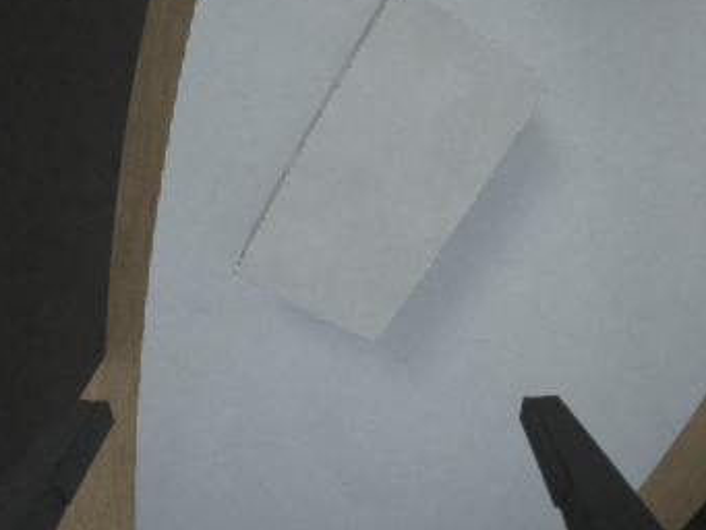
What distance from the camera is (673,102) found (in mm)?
434

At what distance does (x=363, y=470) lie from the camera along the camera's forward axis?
2.028 ft

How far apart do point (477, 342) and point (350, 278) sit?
20.5 centimetres

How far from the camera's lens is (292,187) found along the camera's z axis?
36.7 cm

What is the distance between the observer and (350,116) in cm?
34.7

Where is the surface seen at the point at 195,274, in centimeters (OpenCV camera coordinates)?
(-15.1, 1.0, 49.8)

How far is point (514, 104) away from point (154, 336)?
413 mm

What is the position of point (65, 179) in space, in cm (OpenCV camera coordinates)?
(-56.1, -16.2, 92.4)

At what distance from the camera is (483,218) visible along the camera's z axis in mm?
481

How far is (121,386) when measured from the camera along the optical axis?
1538mm

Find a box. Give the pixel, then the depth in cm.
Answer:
[388, 164], 36.2 cm

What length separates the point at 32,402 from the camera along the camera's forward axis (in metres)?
0.968

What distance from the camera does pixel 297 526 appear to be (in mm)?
667
